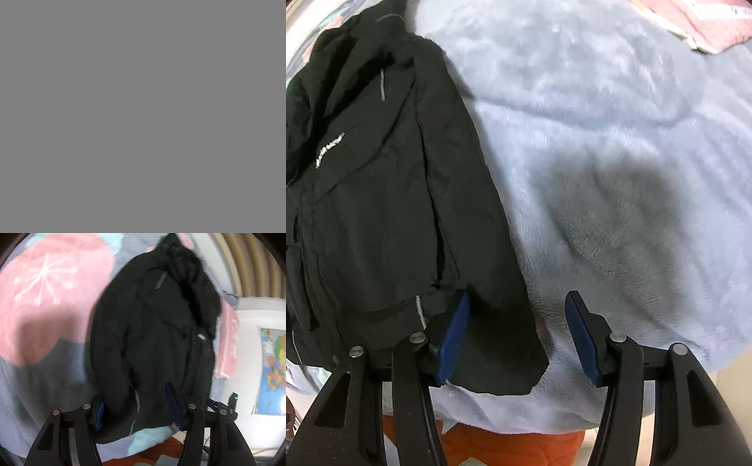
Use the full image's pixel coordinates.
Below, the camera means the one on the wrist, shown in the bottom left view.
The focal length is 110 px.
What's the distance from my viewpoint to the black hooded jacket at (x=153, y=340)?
Roughly 17.6 centimeters from the viewpoint.
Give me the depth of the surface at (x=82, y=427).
It's 5.0 centimeters away.
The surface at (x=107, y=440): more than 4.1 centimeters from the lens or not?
Yes
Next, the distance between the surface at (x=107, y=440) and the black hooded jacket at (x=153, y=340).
It's about 15.1 centimeters.
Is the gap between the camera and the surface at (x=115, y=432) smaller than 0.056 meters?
No
